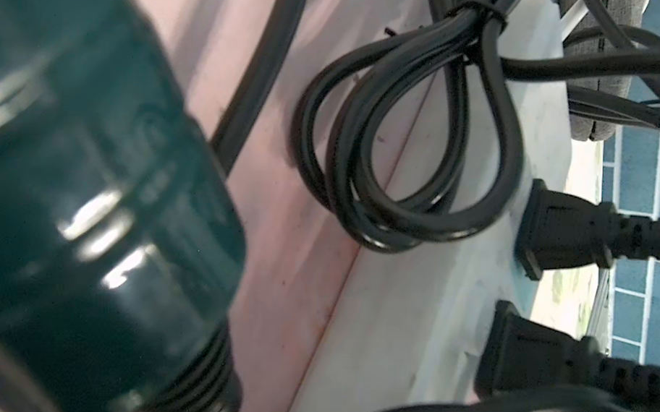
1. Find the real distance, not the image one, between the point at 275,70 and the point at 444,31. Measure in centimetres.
4.9 cm
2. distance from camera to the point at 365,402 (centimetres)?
10.9 cm
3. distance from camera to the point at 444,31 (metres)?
0.106 m
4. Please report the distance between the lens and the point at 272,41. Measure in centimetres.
7.3 cm
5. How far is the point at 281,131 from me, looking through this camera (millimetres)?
94 mm
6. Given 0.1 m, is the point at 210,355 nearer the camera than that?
yep
